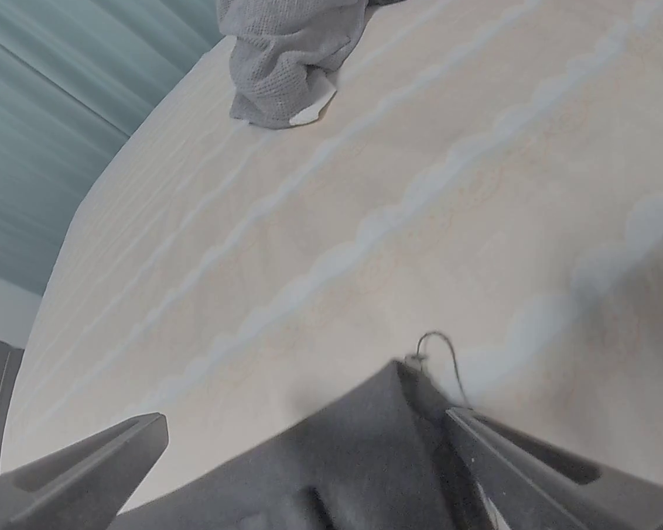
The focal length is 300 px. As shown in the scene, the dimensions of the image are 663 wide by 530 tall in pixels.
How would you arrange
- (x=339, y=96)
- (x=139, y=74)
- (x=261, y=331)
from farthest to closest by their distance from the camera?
(x=139, y=74) → (x=339, y=96) → (x=261, y=331)

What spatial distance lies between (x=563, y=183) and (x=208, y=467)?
209mm

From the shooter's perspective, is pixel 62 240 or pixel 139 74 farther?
pixel 62 240

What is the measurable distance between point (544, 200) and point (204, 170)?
0.984ft

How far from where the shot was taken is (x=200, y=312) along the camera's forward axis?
192 mm

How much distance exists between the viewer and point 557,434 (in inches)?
2.87

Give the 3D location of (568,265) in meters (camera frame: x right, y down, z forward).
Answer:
(0.083, 0.000, 0.092)

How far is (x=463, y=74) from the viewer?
0.158m

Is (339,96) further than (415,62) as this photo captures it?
Yes

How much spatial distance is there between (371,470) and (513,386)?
2.06 inches

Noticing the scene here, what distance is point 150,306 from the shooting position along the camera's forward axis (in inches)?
9.32

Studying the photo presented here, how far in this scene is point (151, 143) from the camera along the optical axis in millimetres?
587

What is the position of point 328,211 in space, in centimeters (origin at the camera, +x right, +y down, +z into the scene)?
(-0.2, -3.0, 16.6)

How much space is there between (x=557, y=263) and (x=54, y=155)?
1.880m

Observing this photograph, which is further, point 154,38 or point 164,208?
point 154,38

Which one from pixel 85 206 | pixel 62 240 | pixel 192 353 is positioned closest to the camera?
pixel 192 353

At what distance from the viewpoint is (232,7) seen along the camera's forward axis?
225mm

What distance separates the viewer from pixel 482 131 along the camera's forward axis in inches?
5.27

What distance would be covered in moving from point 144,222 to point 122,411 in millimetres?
241

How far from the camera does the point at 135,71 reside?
3.318 ft

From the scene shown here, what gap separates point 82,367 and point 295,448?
1.116 ft

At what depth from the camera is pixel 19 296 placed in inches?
61.02

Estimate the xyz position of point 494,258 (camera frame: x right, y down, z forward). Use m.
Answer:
(0.062, -0.002, 0.108)
